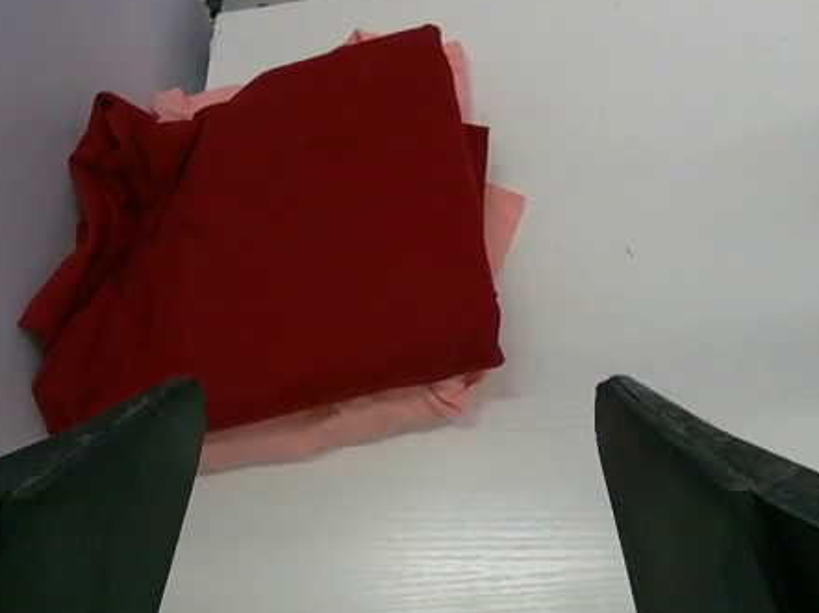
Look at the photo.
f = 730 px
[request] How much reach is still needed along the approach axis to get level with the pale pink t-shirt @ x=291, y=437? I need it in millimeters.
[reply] ~106 millimeters
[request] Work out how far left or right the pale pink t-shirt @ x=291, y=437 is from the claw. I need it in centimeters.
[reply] Left 6.2 centimeters
